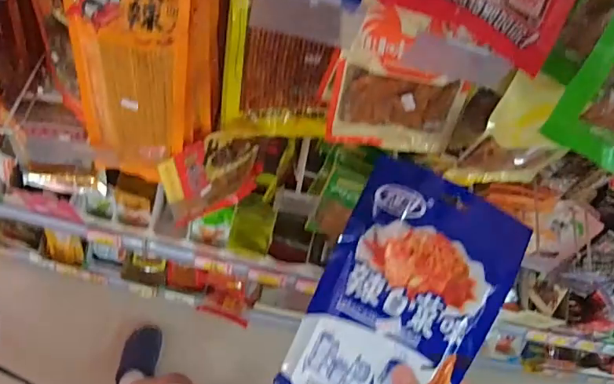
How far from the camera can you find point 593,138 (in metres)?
0.359

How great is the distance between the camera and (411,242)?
415 millimetres

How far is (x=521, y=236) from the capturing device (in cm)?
42.0

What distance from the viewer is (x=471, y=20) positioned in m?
0.369

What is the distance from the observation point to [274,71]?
0.638m

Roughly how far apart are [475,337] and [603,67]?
25.8 centimetres

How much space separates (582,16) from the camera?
33.3 cm

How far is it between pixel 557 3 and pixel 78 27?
47.0 cm

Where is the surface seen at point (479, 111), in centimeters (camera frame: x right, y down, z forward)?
(23.4, -11.0, 61.5)

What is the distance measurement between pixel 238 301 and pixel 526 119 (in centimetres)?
98.9

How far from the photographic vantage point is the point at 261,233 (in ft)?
3.314

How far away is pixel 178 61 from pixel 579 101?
39.7cm

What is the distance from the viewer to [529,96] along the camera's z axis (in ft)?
1.470

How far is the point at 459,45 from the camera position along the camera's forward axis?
35.1 centimetres

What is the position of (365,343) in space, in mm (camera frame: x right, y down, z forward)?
(53, 128, 398)

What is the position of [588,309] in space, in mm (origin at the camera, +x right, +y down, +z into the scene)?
(763, 283, 1102)
